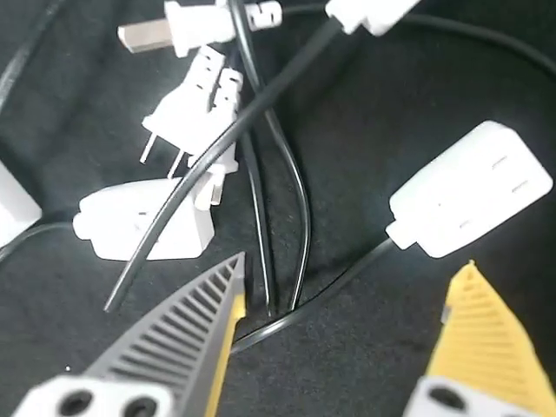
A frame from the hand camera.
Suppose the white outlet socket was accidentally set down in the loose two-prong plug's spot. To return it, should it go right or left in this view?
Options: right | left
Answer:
right
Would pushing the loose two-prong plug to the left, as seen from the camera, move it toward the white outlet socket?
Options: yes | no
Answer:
no
